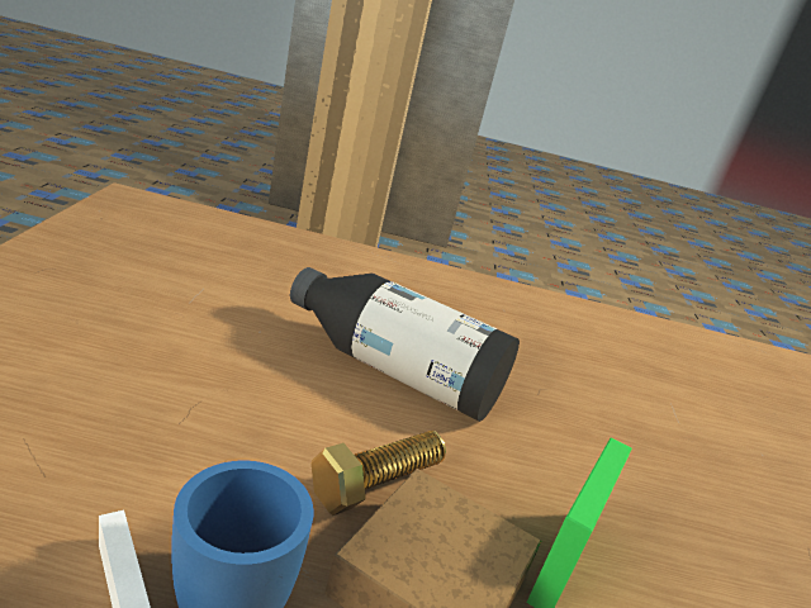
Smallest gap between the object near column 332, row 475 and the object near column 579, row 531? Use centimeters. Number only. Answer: 7.5
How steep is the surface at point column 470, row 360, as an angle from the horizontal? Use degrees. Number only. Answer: 52
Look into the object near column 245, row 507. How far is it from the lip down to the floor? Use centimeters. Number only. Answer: 4.9
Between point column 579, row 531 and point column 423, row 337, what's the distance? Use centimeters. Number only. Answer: 16.8
